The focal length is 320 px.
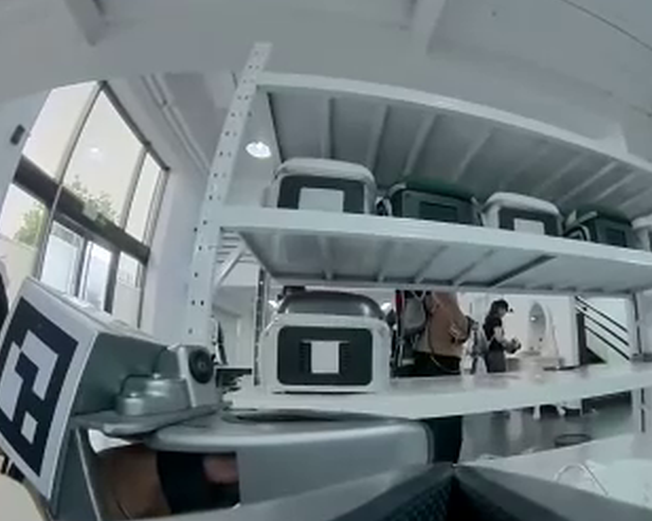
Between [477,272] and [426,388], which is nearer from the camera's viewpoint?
[426,388]

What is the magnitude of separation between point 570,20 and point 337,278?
1773mm

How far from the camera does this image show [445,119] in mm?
904

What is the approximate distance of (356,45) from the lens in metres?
1.561

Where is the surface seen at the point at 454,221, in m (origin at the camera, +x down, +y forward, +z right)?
(-0.123, 0.884, 0.363)

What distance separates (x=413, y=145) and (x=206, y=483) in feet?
3.666

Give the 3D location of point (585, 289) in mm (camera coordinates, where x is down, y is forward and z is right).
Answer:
(109, 1137, 1178)

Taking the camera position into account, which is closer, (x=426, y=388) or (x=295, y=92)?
(x=426, y=388)

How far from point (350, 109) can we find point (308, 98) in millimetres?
125

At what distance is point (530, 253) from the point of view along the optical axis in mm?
759

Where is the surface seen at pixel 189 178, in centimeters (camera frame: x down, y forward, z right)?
(-168.0, 700.7, -288.4)

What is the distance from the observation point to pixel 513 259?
845 millimetres

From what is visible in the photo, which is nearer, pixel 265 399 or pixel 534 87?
pixel 265 399

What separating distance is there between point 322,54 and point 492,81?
0.913 meters

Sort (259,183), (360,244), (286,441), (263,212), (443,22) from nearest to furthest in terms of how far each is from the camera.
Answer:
(286,441)
(263,212)
(360,244)
(443,22)
(259,183)

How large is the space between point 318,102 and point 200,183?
701.6 centimetres

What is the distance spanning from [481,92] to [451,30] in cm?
37.8

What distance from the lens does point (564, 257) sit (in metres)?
0.753

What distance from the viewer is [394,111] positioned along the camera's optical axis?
3.015 ft

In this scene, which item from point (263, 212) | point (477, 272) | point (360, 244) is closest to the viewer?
point (263, 212)

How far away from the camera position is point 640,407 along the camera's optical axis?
3.200ft

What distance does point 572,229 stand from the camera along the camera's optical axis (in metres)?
0.909

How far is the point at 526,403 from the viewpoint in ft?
1.902
